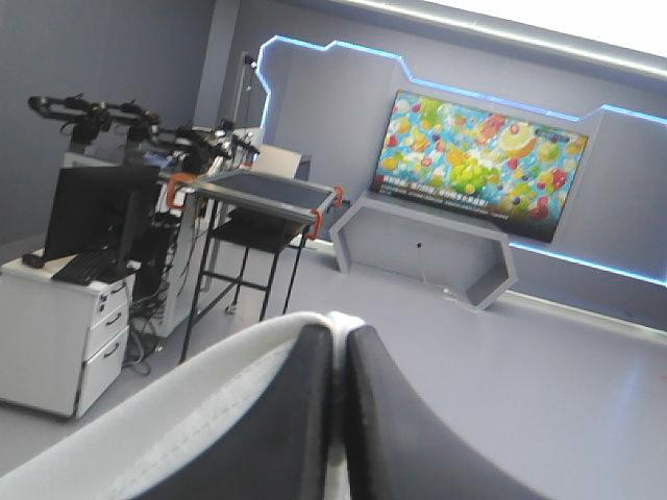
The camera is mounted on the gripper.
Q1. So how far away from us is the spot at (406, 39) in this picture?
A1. 485.6 cm.

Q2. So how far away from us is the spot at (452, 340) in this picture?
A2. 391.4 cm.

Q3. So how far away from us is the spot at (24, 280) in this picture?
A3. 205.7 cm.

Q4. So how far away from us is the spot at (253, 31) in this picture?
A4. 497.3 cm.

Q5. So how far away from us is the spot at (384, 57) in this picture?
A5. 490.7 cm.

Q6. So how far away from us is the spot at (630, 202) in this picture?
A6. 492.4 cm.

